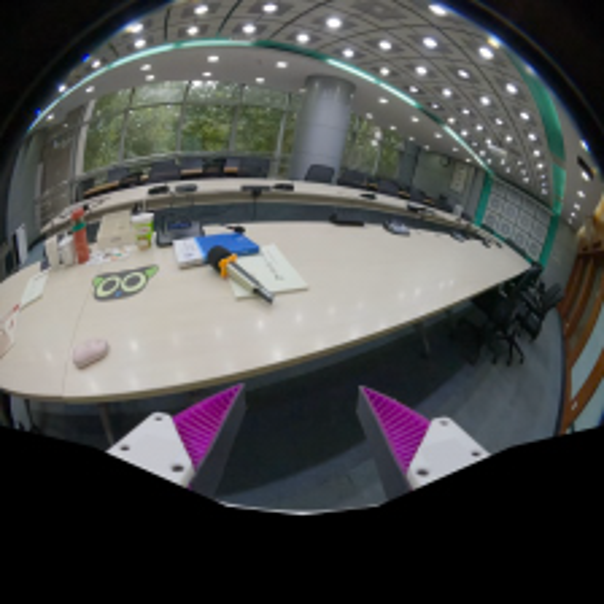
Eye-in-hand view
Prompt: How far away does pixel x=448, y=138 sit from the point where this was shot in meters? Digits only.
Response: 4.76

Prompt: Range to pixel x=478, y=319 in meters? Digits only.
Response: 2.19

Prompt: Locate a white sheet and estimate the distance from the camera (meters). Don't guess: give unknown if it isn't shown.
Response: x=265, y=270, 0.72 meters

